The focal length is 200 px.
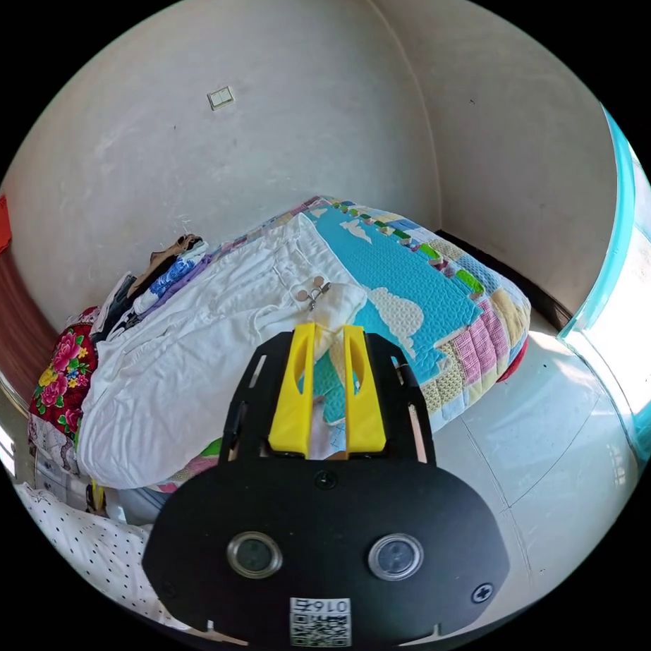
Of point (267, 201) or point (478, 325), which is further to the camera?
point (267, 201)

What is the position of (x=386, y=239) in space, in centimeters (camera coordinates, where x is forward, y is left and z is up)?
(47.6, -15.8, 22.3)

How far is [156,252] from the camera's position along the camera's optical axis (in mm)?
1030

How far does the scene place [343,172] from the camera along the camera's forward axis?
1.25 meters

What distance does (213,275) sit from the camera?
26.32 inches

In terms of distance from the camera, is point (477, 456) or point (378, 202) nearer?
point (477, 456)

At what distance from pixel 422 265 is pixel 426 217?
197.5cm

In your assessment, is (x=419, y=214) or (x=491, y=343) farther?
(x=419, y=214)

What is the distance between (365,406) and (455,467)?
48.51 inches

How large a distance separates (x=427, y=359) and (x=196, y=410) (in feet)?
1.28

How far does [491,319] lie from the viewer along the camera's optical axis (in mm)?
277

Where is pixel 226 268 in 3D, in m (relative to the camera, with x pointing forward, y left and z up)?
(0.652, 0.355, 0.206)

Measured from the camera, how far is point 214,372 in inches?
13.43

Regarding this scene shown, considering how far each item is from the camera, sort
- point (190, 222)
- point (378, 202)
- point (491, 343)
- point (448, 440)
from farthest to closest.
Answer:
1. point (378, 202)
2. point (190, 222)
3. point (448, 440)
4. point (491, 343)

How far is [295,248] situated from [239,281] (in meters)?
0.18

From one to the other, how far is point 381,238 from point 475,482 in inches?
49.35

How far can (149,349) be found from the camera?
0.51 m

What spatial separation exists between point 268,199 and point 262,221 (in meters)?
0.15

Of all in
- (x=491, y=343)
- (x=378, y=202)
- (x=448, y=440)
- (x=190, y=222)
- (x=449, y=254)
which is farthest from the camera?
(x=378, y=202)

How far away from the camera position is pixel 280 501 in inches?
1.52

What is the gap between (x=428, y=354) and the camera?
251mm

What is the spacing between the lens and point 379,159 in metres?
1.26

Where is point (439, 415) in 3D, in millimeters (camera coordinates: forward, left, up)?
(260, -176, -137)
